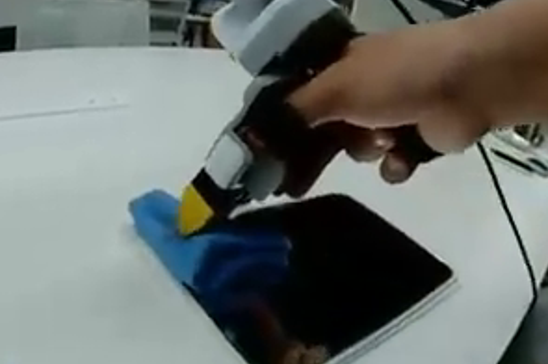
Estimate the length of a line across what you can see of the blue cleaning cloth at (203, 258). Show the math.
Actual size ≈ 10.8 cm
Edges: (140, 236), (275, 284)
Size in the image = √((275 − 140)² + (284 − 236)²) = 143 px
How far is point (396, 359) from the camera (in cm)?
24.4
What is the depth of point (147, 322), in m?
0.239
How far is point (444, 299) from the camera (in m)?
0.309
